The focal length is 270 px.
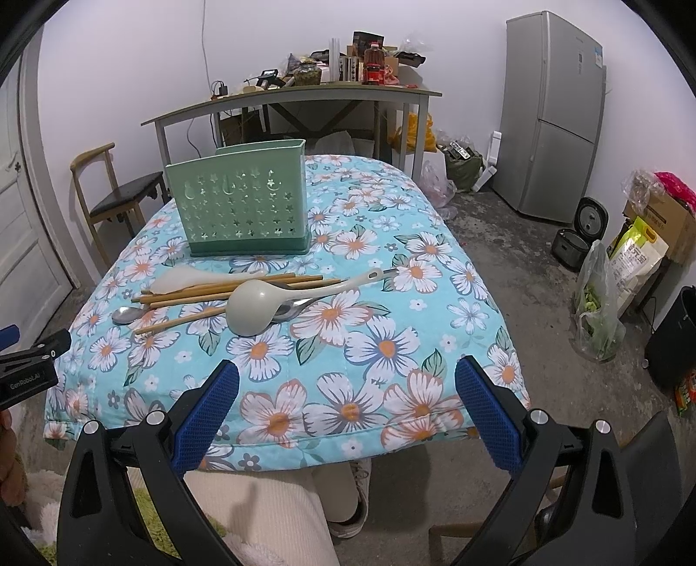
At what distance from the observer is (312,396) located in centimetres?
20.4

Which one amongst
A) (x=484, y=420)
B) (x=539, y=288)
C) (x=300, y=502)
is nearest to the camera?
(x=484, y=420)

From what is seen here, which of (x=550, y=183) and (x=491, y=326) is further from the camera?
(x=550, y=183)

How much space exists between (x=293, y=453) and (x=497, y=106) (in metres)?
2.539

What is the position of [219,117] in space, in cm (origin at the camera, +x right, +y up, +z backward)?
(-75.5, 102.8, -125.2)

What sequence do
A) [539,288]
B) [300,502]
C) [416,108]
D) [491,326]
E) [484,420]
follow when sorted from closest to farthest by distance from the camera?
[484,420], [300,502], [491,326], [539,288], [416,108]

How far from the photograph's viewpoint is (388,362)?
0.227 m

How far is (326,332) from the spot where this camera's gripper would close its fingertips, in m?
0.120

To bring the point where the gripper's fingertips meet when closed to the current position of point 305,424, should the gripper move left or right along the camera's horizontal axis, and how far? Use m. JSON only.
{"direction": "left", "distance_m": 0.032}

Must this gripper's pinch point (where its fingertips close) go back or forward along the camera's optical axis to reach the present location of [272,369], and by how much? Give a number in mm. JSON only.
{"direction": "forward", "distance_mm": 87}

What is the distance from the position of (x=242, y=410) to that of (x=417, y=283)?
221mm

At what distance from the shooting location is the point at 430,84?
1570 millimetres

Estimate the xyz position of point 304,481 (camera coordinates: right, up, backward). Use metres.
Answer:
(-0.038, -0.186, -0.206)

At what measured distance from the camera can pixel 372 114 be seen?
1617mm

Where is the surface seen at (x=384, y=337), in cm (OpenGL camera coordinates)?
(3.6, -4.6, -24.3)

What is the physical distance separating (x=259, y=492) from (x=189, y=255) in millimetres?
327

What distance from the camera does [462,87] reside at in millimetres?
1539

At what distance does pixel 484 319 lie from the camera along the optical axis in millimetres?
261

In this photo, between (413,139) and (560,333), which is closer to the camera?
(560,333)

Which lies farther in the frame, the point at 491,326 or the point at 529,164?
the point at 529,164

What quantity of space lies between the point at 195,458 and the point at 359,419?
15.7 cm

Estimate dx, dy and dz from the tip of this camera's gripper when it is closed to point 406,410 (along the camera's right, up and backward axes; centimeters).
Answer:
(5.1, -6.5, -7.3)

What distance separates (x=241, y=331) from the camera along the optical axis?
24.3 centimetres

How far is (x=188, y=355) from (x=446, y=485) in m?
0.674

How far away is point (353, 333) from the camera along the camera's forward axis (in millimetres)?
245

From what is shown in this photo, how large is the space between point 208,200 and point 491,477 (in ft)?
2.867

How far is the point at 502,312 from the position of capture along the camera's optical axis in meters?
0.937
